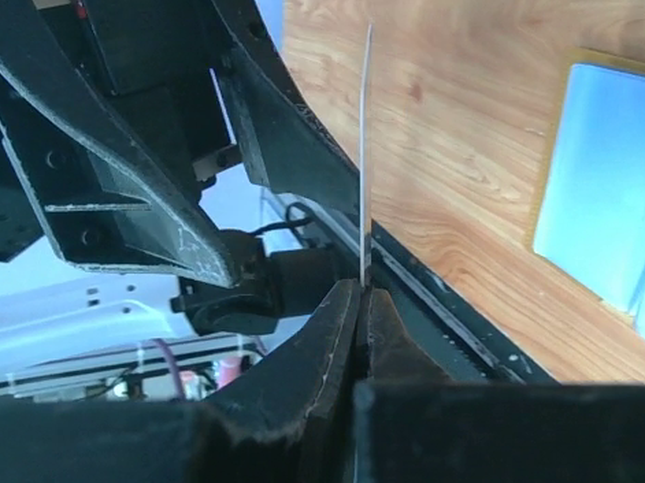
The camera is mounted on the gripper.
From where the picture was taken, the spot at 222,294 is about 19.1 inches away.
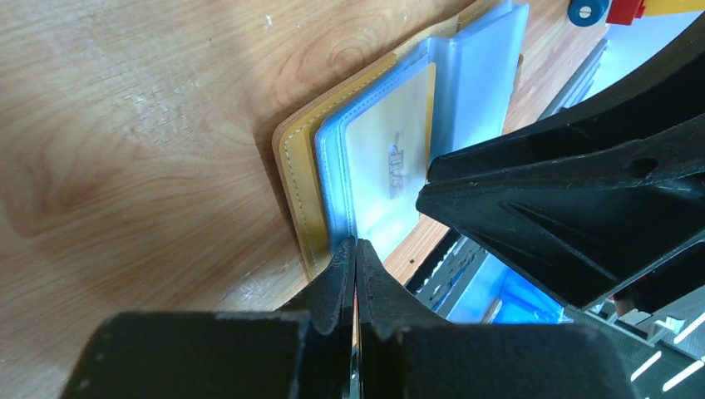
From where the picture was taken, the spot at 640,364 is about 149.0 inches away.
